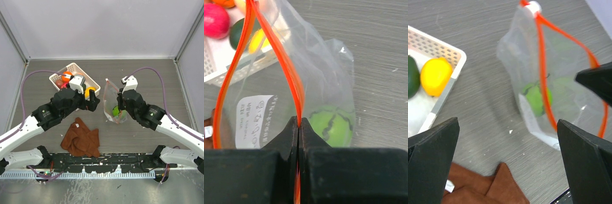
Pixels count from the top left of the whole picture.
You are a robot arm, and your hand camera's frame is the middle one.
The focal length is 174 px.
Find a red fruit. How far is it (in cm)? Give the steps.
Position in the image: (212, 19)
Endpoints: (207, 36), (216, 4)
Span in pixels = sqrt((216 - 207)^2 + (36 - 4)^2) = 33 px
True span ≈ 7.5 cm
Depth = focal length * true span / span in pixels = 174 * 7.5 / 33 = 39.5 cm
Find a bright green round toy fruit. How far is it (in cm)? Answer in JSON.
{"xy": [332, 125], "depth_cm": 35.6}
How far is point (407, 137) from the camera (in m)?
0.34
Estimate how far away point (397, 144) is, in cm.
33.7
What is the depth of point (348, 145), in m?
0.35
